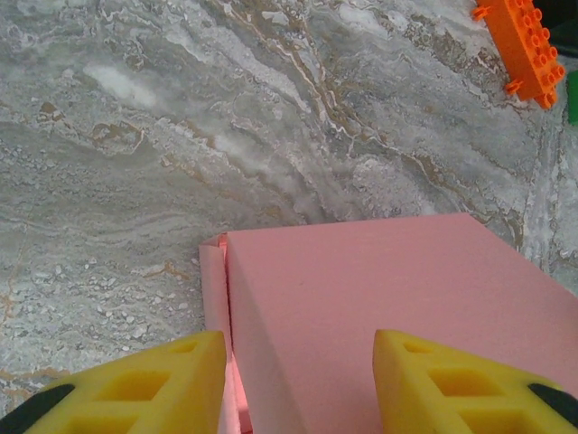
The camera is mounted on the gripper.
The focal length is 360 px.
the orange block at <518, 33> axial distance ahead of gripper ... 23.7 centimetres
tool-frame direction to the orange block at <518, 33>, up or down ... up
